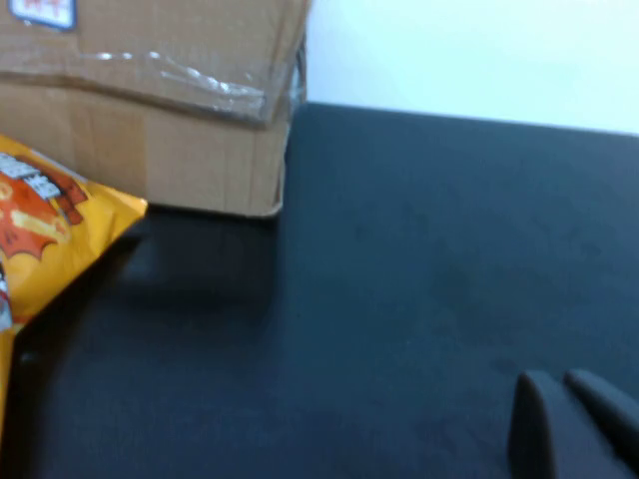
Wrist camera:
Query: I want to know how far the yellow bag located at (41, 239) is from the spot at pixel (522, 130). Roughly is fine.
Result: 492 millimetres.
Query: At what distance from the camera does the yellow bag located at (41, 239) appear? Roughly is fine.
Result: 376 millimetres.
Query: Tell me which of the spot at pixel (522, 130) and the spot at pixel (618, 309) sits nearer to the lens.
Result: The spot at pixel (618, 309).
